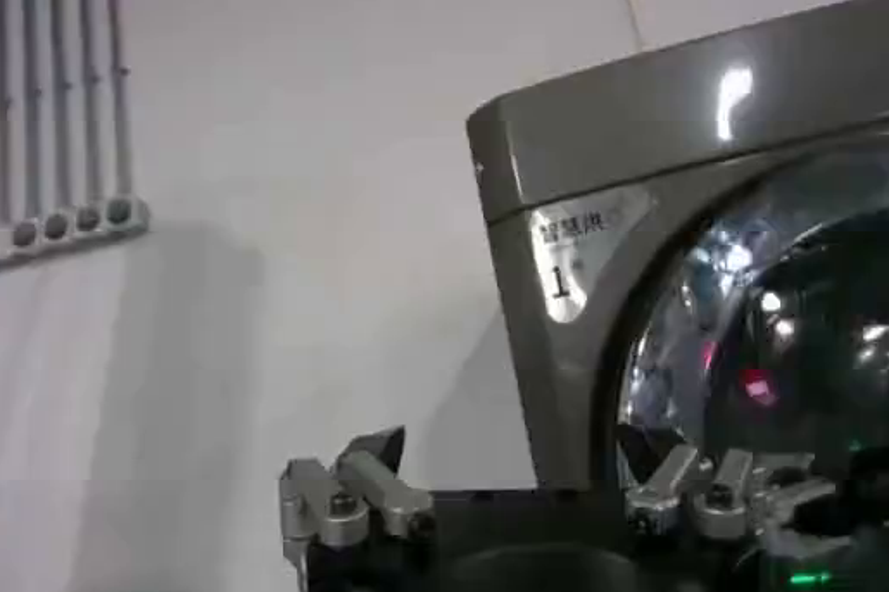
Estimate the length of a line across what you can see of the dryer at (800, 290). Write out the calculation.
True size ≈ 42.1 cm
Endpoints: (748, 28), (834, 454)
Apparent size = √((834 - 748)² + (454 - 28)²) = 435 px
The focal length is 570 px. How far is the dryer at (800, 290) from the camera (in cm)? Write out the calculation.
Depth = focal length · true size / apparent size = 570 · 42.1 / 435 = 55.2 cm
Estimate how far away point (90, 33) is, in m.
1.634
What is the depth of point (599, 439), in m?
0.531
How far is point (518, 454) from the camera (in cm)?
128.9
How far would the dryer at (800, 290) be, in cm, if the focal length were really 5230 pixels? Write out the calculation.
Depth = focal length · true size / apparent size = 5230 · 42.1 / 435 = 506.2 cm
